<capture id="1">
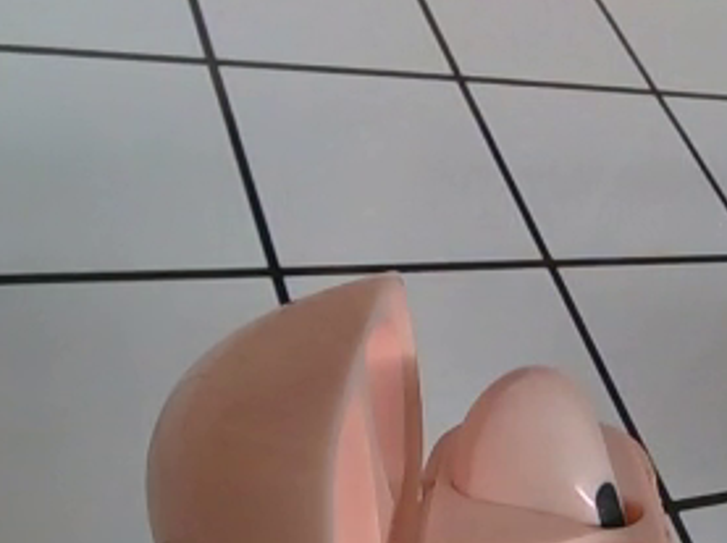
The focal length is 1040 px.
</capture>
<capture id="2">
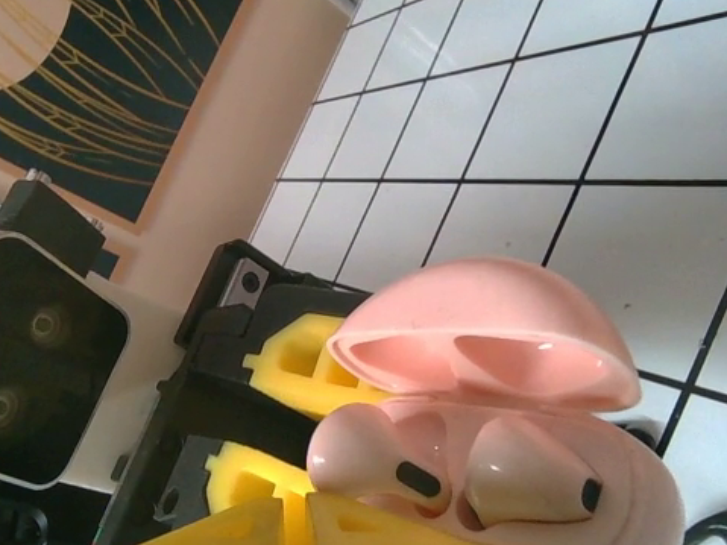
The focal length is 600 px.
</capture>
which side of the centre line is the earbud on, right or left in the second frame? right
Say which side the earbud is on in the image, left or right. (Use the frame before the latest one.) right
